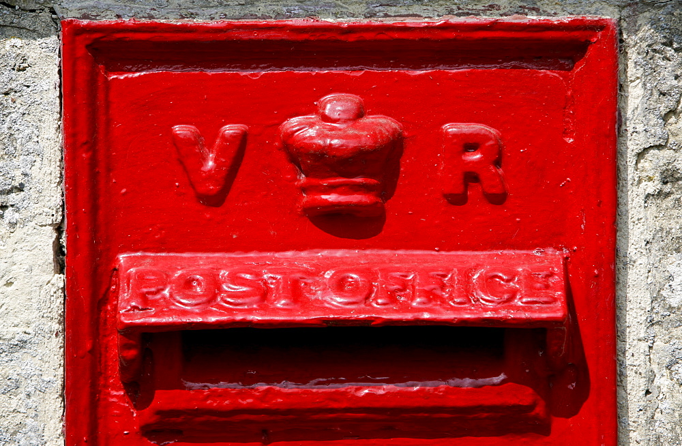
- What's the camera's distance to the raised letter v? Round it.
- 44 cm.
- Give me the direct distance from the horizontal ledge above slot at (341, 290) to the raised letter v at (211, 161). Round it.
- 9 cm.
- Estimate how far from the lens the horizontal ledge above slot is. Round it.
- 43 cm.
- how far is the embossed crown at (344, 157) from the mail slot opening at (342, 356) in real life
Round it.
- 10 cm.
- i need the depth for the embossed crown
Round it.
- 43 cm.
- What's the range from the camera to the mail slot opening at (342, 356)? Round it.
- 45 cm.
